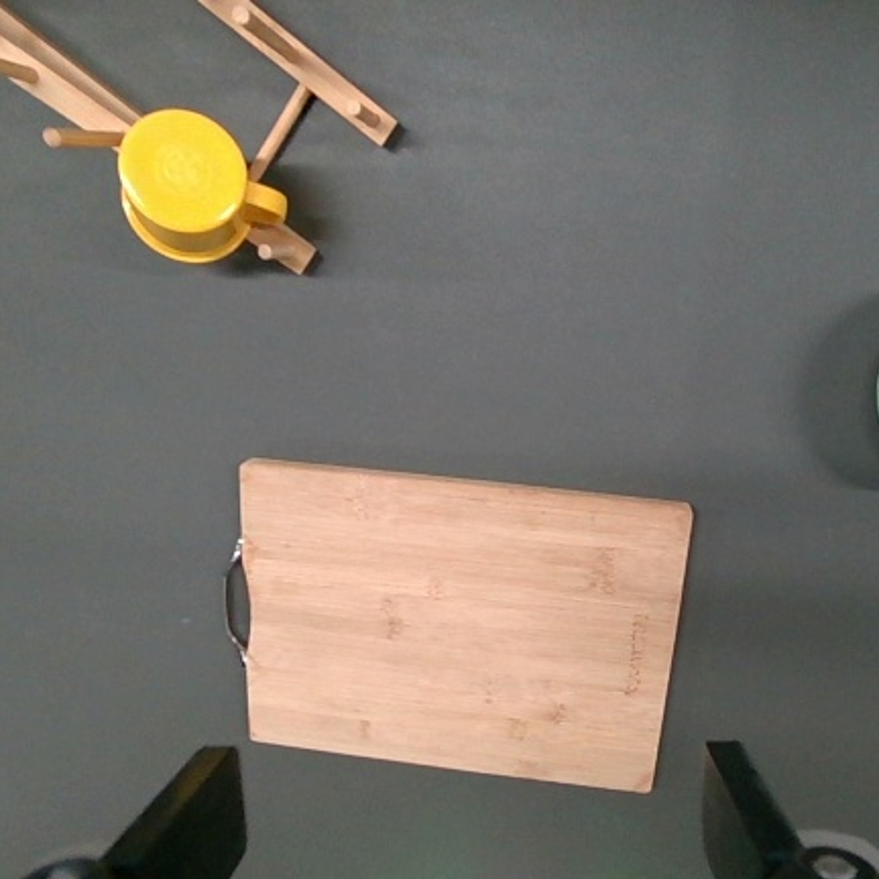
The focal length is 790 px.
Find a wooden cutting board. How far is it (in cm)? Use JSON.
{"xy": [448, 621], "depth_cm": 59.9}
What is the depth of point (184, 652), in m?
0.645
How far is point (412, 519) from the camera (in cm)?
57.9
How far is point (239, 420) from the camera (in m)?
0.584
